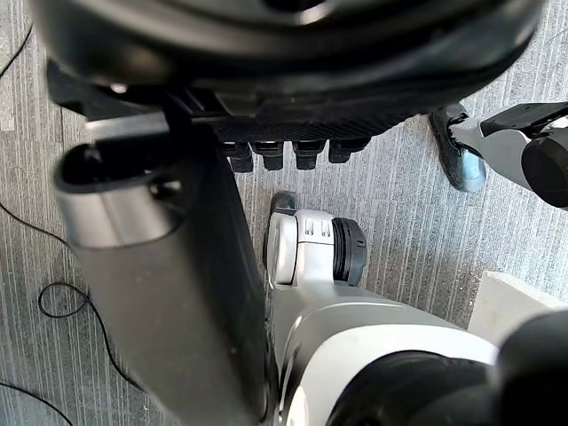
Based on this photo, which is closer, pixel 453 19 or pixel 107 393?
pixel 453 19

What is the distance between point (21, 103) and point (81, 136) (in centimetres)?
16.9

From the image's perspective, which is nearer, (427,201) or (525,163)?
(525,163)

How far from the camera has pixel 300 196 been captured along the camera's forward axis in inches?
24.67

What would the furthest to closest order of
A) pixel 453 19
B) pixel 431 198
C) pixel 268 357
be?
pixel 431 198, pixel 268 357, pixel 453 19

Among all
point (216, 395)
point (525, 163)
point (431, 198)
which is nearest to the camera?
point (216, 395)

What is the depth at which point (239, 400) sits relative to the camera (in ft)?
0.231

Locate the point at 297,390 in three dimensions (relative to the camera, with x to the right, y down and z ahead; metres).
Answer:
(0.003, 0.063, 0.097)

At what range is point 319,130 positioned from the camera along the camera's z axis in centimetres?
8.4

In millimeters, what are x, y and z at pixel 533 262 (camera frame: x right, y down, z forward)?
(561, 105, 610)

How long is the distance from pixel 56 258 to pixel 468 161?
960mm

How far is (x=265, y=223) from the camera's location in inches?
25.15

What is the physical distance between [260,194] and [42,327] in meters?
0.650

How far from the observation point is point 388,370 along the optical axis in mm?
83

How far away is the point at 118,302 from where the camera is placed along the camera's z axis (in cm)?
5.0

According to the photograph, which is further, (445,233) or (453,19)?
(445,233)

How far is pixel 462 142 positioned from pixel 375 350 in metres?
0.562

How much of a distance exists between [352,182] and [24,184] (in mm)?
782

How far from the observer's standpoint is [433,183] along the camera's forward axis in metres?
0.601

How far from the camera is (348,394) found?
0.269ft

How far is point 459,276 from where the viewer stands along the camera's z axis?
623 millimetres

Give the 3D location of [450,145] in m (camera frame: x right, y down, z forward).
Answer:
(0.332, -0.145, 0.551)

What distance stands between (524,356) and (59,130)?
0.833 meters
